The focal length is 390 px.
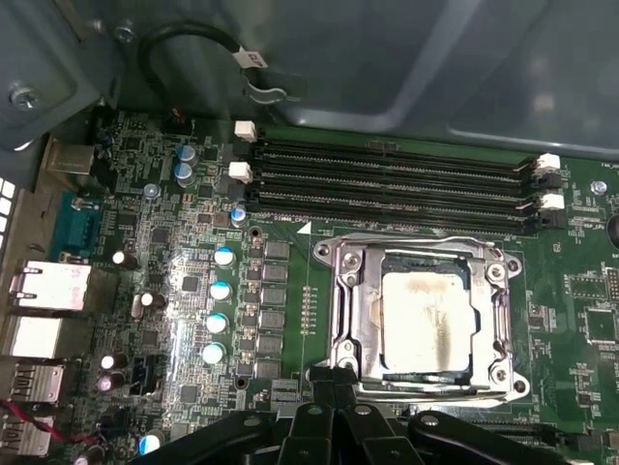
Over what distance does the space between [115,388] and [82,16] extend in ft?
0.440

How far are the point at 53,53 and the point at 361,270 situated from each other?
0.455ft

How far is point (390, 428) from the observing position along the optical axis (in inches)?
4.05

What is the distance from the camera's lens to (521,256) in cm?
19.3

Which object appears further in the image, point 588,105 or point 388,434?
point 588,105

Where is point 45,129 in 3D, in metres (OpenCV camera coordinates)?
(-0.091, -0.038, 0.132)

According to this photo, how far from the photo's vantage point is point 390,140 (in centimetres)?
19.9

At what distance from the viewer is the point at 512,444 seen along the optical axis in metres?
0.097

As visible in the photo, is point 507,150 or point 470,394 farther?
point 507,150

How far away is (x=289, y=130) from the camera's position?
0.196 metres

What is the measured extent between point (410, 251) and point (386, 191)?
3.2 centimetres

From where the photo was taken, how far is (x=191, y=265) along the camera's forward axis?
176 mm

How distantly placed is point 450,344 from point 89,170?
0.562ft

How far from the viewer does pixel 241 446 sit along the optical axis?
99 mm

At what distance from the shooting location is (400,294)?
0.571ft

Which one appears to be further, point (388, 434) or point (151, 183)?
point (151, 183)

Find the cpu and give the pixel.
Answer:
[425, 323]

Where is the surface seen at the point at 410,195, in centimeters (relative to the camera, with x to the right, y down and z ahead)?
(5.1, -2.1, 19.2)
